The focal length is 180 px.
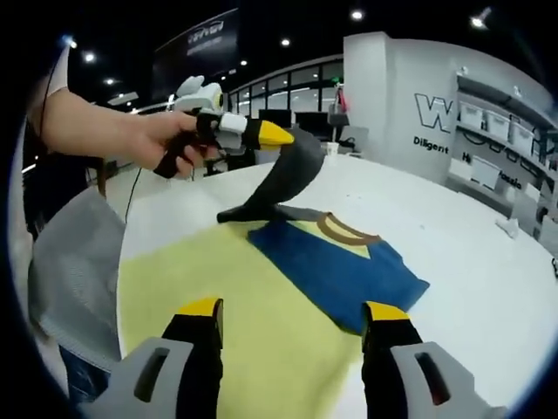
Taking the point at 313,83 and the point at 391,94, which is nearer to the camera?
the point at 391,94

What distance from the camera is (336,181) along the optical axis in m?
0.624

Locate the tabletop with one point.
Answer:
(453, 227)

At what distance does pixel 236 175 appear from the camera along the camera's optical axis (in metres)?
0.692

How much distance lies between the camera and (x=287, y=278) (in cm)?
24.9

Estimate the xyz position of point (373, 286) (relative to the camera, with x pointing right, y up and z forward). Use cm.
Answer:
(11.8, -9.5, 22.5)

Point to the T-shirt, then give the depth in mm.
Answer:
(336, 271), 257 mm

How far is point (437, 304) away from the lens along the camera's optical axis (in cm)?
18.1

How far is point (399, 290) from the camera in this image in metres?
0.213

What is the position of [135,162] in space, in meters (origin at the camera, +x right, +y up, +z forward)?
(-0.199, 0.072, 0.170)

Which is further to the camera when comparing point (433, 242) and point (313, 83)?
point (313, 83)

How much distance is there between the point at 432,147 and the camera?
174.9cm

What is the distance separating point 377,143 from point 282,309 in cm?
257.9

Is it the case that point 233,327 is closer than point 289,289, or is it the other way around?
point 233,327

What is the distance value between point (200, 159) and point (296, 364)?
274 mm

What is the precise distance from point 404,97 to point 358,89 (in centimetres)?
66.7

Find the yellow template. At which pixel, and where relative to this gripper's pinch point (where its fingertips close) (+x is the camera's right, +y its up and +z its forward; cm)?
(255,323), offset (-5.0, -6.6, 5.8)

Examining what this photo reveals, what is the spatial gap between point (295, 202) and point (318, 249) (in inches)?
7.66

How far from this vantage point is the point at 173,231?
1.132ft

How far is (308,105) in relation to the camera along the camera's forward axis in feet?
11.954
